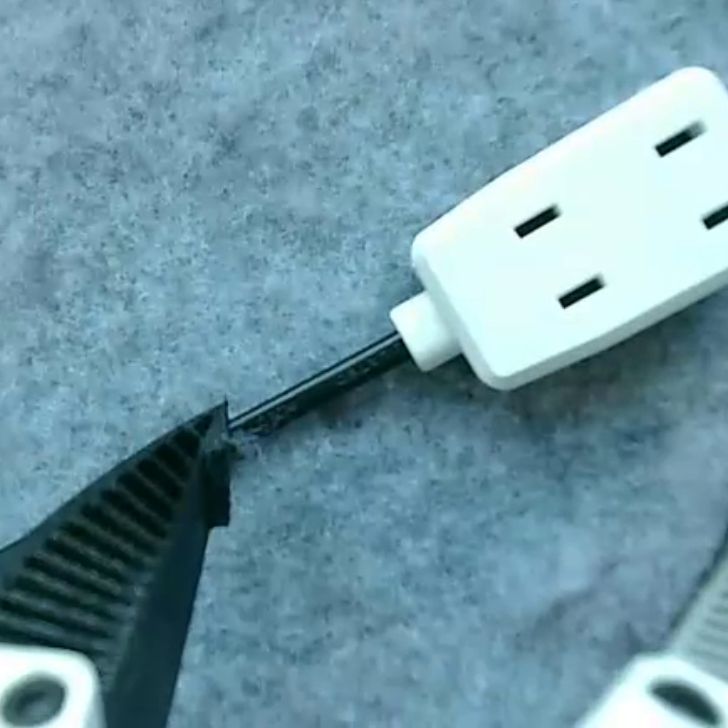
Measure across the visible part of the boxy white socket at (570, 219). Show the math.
Actual size ≈ 2.9 cm
Edge pixels: (533, 157), (637, 331)
Size in the image = √((637 - 533)² + (331 - 157)²) = 203 px
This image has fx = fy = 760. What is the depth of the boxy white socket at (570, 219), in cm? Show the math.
Depth = focal length × actual size / size in the image = 760 × 2.9 / 203 = 10.9 cm
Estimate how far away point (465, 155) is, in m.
0.129
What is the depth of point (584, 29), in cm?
12.8
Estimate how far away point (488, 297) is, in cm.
11.1
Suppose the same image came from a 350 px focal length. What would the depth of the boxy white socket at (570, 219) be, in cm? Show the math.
Depth = focal length × actual size / size in the image = 350 × 2.9 / 203 = 5.0 cm
